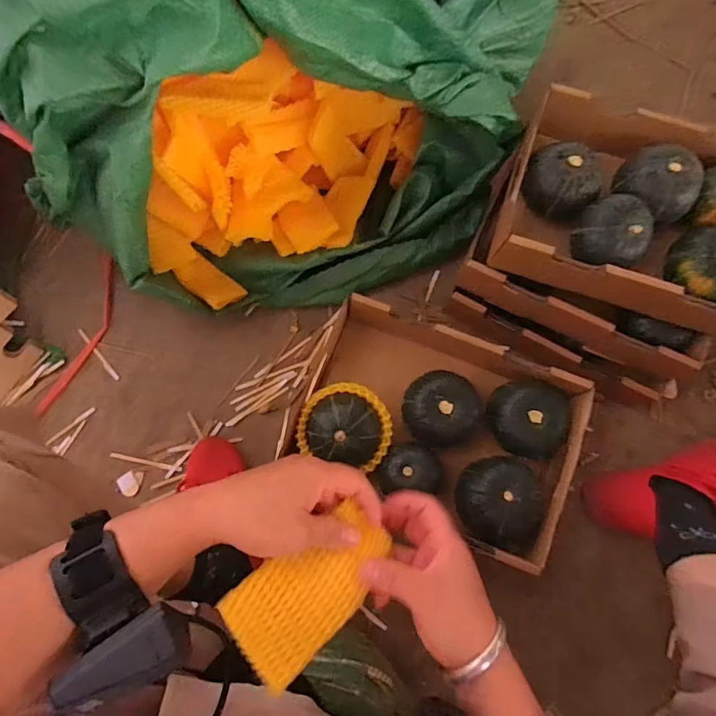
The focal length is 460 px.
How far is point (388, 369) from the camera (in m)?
0.50
